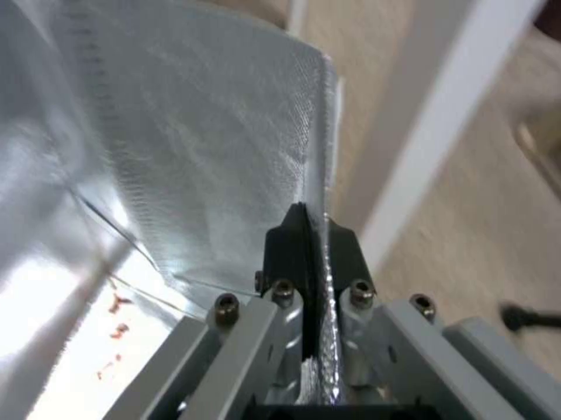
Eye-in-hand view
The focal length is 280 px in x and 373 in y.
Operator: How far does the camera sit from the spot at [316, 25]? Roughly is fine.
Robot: 605 millimetres
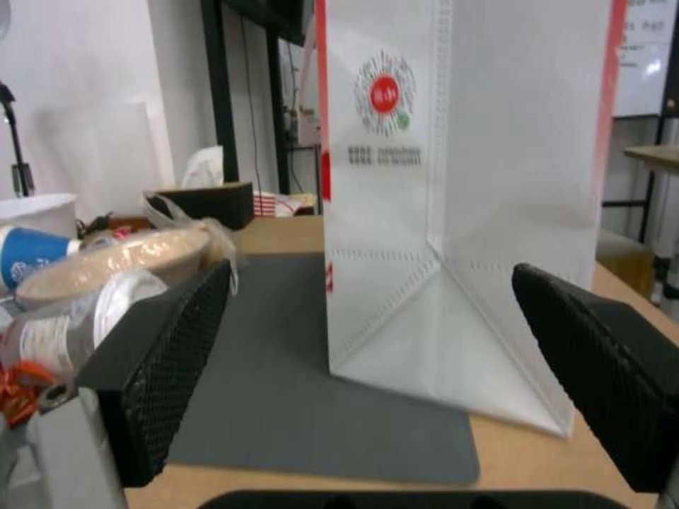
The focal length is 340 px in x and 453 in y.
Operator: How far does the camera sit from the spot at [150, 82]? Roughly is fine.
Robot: 790 millimetres
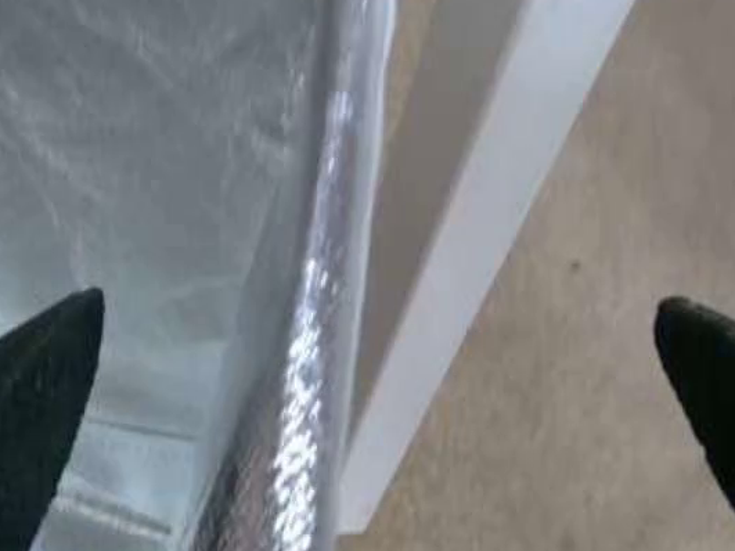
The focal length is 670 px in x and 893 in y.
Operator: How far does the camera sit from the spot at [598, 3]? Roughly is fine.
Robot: 134 millimetres
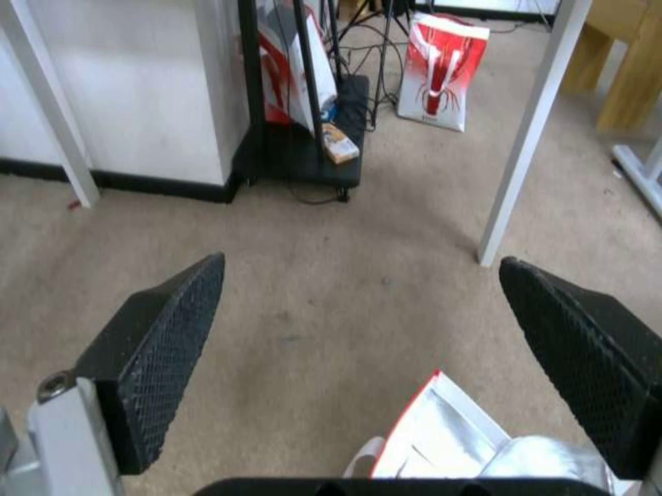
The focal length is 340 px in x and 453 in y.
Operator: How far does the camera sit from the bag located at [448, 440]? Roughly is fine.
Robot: 436 millimetres
